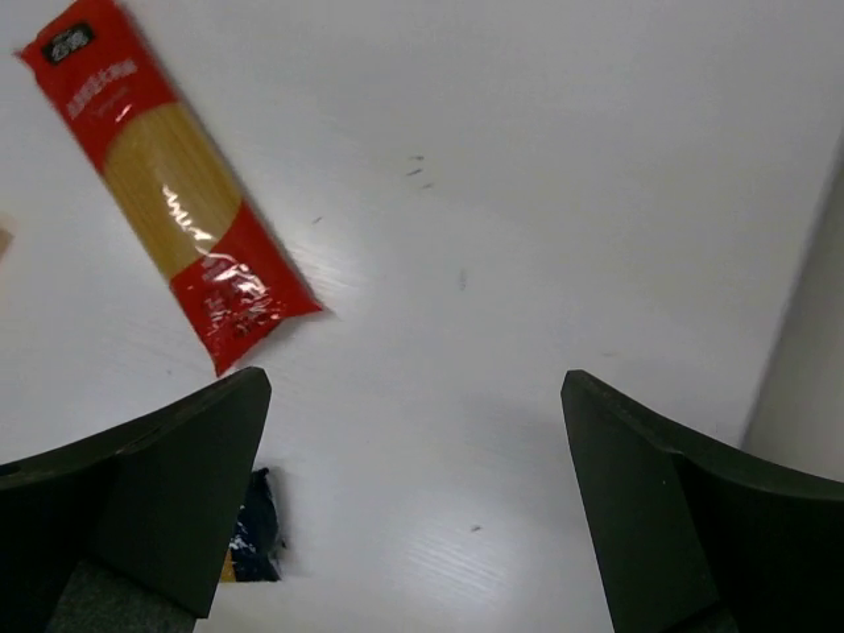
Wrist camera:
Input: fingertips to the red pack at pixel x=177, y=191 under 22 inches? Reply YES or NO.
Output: YES
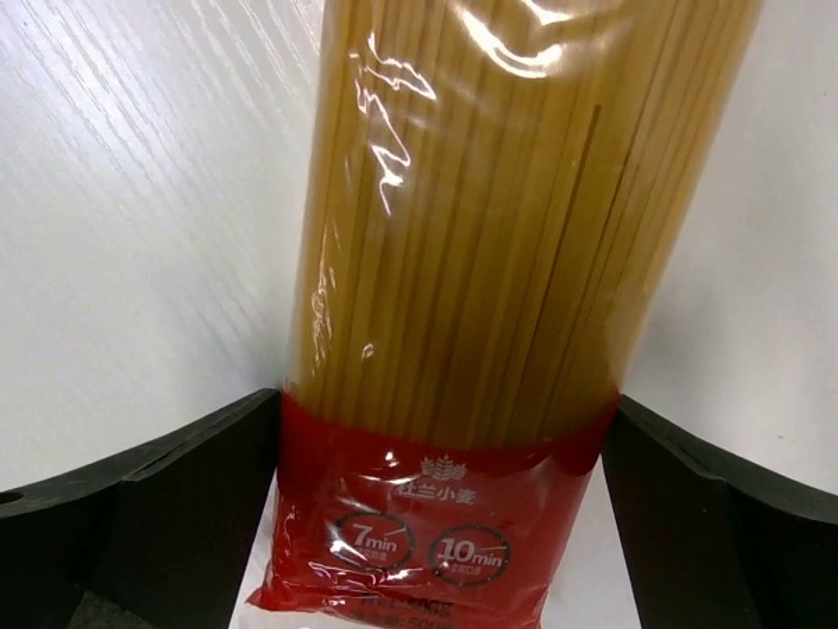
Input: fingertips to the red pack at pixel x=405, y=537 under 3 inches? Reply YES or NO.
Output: YES
